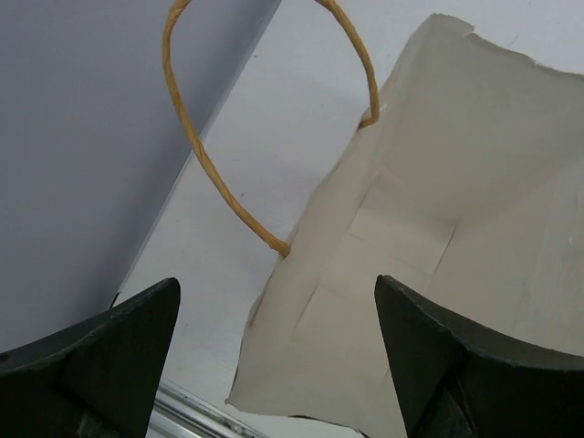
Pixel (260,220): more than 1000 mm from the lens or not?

no

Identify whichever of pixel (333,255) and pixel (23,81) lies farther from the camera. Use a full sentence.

Of pixel (333,255) and pixel (23,81), the more distant from the viewpoint is pixel (333,255).

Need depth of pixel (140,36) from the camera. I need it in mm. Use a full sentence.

The distance from the camera to pixel (140,36) comes out to 353 mm.

